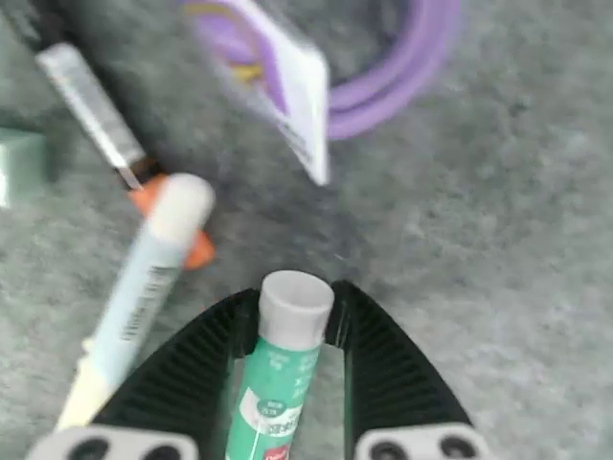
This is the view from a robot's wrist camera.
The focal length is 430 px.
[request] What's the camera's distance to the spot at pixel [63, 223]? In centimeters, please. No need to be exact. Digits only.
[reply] 12
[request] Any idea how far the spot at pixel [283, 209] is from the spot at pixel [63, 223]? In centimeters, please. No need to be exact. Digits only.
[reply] 6
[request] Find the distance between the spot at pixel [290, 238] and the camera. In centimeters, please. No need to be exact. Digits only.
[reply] 12
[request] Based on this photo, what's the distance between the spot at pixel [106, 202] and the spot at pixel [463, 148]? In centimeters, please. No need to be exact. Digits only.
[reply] 9
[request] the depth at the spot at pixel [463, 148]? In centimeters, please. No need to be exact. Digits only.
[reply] 11
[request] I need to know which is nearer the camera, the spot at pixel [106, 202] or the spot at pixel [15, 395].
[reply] spot at pixel [106, 202]
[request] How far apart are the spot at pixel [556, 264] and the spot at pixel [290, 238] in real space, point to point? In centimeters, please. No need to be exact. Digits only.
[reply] 7
